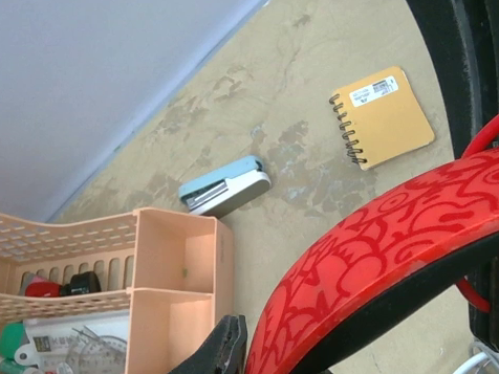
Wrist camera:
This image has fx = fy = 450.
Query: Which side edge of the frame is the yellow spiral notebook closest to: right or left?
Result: right
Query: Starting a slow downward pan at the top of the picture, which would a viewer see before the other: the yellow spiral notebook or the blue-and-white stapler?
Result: the yellow spiral notebook
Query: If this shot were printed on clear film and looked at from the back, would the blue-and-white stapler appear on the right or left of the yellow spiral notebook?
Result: right
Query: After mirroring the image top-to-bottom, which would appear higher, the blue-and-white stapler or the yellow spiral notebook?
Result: the blue-and-white stapler
